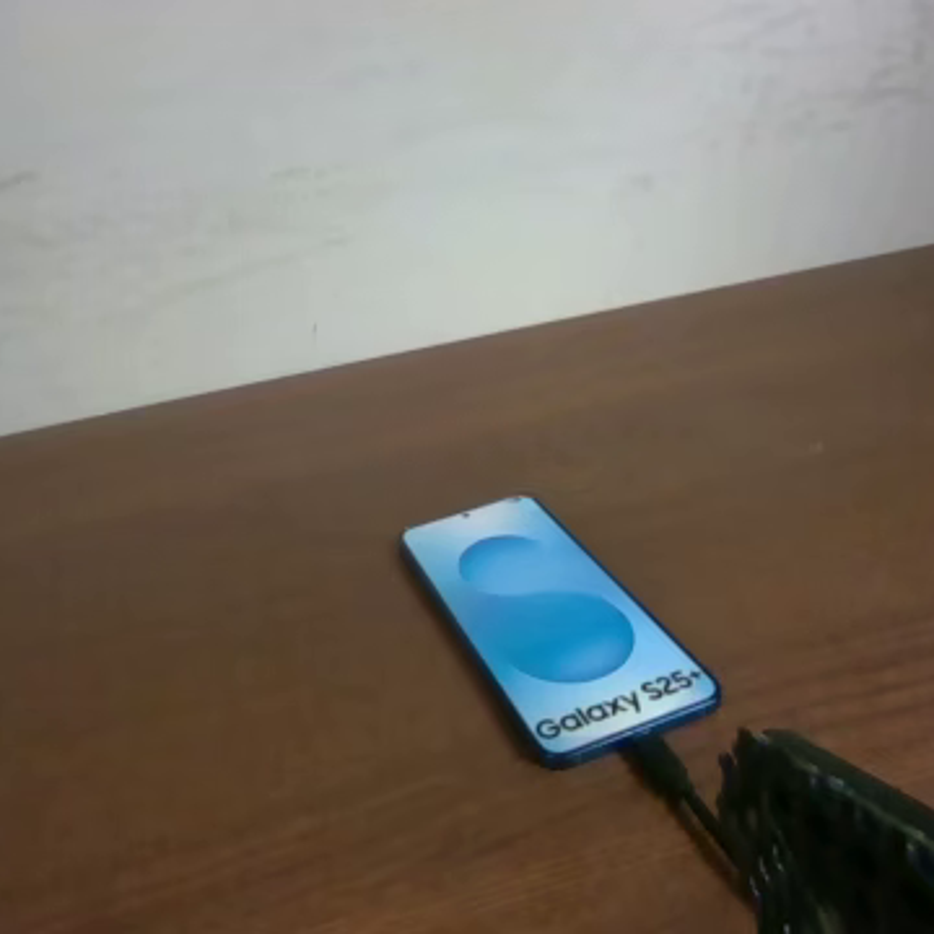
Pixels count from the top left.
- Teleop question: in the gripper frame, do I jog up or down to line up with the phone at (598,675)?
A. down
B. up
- A
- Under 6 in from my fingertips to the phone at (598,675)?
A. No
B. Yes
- A
